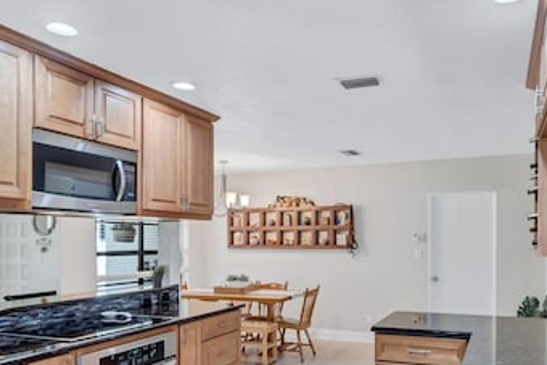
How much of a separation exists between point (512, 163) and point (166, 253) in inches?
160

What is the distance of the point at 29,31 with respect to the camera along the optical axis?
8.53 ft

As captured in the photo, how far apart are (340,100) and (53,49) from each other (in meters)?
1.75

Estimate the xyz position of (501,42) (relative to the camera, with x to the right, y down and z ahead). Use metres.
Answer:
(1.15, -0.70, 2.39)

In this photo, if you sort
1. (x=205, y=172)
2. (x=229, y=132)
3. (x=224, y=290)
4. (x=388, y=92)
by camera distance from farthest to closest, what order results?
1. (x=224, y=290)
2. (x=229, y=132)
3. (x=205, y=172)
4. (x=388, y=92)

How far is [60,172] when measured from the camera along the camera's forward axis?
9.23 feet

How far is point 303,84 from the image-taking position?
10.4ft

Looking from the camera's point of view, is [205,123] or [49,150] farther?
[205,123]

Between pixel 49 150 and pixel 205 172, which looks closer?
pixel 49 150

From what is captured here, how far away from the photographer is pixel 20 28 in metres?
2.56

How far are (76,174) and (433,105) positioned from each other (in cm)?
244

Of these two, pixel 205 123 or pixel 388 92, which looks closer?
pixel 388 92

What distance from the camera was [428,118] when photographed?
392cm

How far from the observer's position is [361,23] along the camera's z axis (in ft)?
7.50

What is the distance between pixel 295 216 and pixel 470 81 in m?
3.93

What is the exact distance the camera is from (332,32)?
2403mm

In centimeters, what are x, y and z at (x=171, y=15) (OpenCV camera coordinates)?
(-44, -73, 234)

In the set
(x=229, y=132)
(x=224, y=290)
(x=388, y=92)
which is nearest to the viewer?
(x=388, y=92)

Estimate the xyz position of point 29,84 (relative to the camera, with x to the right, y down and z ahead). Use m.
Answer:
(-1.21, -0.48, 2.71)

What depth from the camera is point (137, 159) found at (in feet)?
10.8

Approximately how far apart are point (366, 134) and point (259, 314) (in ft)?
8.85

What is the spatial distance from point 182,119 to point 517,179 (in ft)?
12.8

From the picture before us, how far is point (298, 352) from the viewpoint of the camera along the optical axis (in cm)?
557
